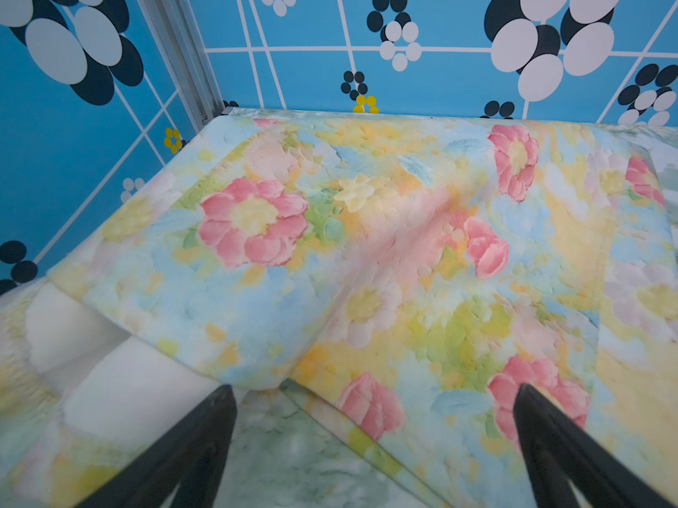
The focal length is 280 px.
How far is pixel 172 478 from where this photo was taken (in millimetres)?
77

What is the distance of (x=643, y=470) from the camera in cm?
12.2

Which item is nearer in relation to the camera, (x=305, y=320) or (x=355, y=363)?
(x=305, y=320)

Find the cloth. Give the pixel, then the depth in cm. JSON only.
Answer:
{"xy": [345, 246], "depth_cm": 14.5}

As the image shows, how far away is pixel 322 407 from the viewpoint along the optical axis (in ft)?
0.56

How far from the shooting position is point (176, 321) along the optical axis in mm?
126

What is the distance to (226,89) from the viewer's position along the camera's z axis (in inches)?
17.07

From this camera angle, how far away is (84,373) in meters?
0.13

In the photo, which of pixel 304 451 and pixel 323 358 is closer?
pixel 304 451

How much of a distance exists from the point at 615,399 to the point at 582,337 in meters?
0.03

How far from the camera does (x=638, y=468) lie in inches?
4.82

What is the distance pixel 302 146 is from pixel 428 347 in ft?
0.47

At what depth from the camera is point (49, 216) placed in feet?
0.91

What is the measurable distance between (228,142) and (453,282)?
0.16 metres

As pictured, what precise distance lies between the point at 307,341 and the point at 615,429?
160mm

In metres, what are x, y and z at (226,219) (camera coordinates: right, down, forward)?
(-0.053, -0.016, 0.145)

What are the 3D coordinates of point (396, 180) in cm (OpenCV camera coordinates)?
(3.4, -4.0, 15.9)
